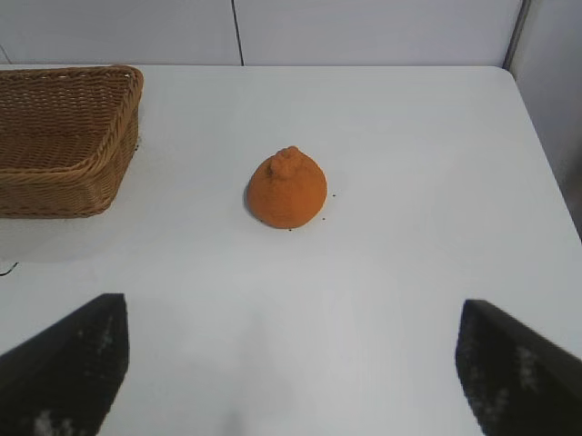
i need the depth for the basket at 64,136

582 mm

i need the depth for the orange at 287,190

454 mm

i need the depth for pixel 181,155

560 mm

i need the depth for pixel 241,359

374 mm

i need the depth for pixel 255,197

474 mm

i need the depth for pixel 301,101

637 mm

